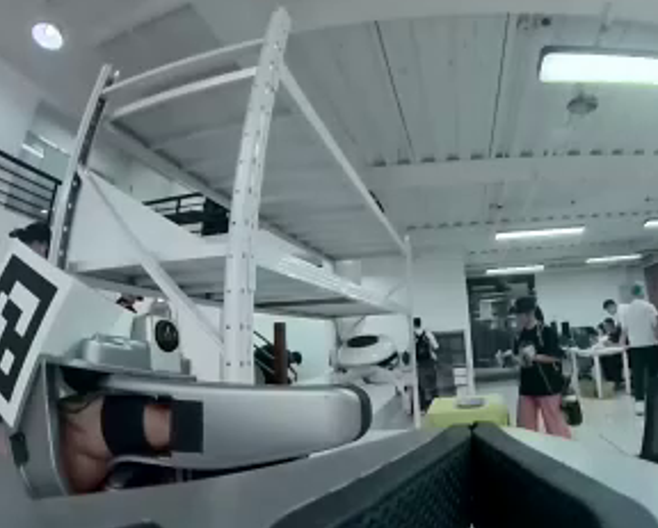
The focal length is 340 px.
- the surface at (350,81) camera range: 2.204 m
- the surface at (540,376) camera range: 2.107 m
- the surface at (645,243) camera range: 3.824 m
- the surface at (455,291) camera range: 4.887 m
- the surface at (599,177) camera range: 2.632 m
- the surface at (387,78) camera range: 2.131 m
